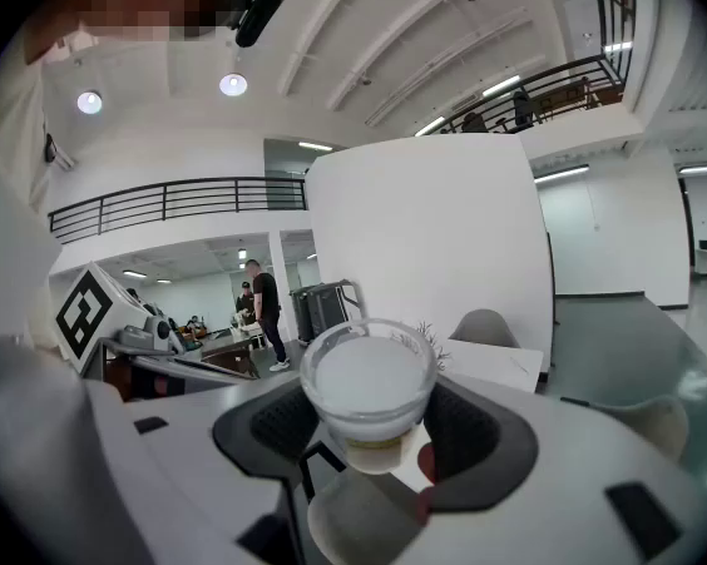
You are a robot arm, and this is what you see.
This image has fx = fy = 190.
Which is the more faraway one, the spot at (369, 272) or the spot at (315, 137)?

the spot at (315, 137)

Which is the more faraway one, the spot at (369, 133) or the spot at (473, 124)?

the spot at (369, 133)

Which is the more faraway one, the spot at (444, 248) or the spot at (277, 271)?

the spot at (277, 271)

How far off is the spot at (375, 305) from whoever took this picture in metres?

2.8 m

